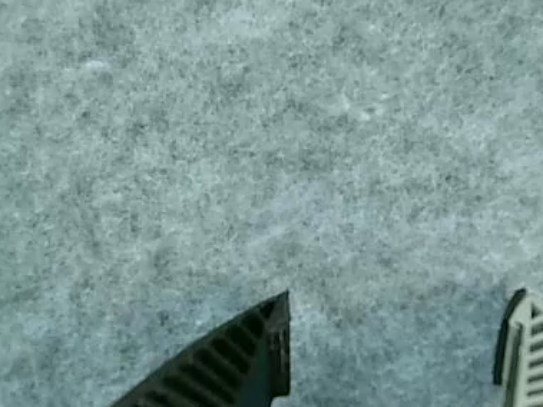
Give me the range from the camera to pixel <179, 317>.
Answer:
It's roughly 13.7 cm from the lens.
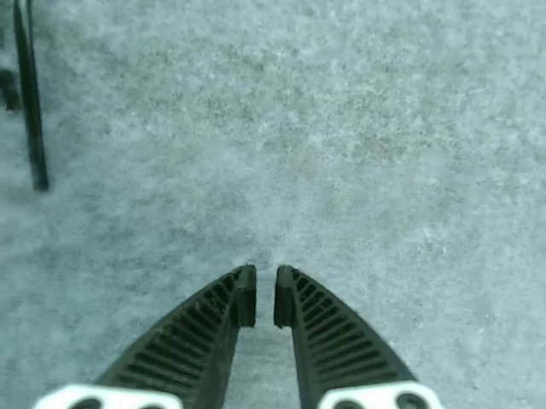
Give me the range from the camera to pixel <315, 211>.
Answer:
It's roughly 13.8 cm from the lens.
